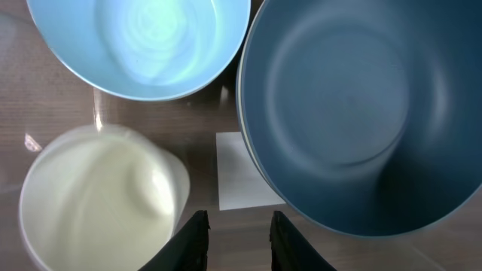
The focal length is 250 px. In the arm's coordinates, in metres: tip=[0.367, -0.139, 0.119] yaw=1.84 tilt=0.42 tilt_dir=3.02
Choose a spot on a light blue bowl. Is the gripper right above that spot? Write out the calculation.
Light blue bowl: pixel (147, 48)
Spot straight below the gripper: (216, 162)
Error right in the picture ≈ -0.055 m
Error up in the picture ≈ 0.093 m
Picture right, in the arm's axes = (cos(yaw), sin(yaw)) = (cos(1.84), sin(1.84)) = (-0.266, 0.964)
Picture up, in the arm's axes = (-sin(yaw), cos(yaw)) = (-0.964, -0.266)
Move = error right × picture right + error up × picture up = -0.055 × (-0.266, 0.964) + 0.093 × (-0.964, -0.266) = (-0.075, -0.078) m
Goal = tip + move = (0.367, -0.139) + (-0.075, -0.078) = (0.292, -0.217) m
Distance to move = √((-0.075)² + (-0.078)²) = 0.108 m
Lined up (within 0.02 m)? 0.108 ≥ 0.02, so no
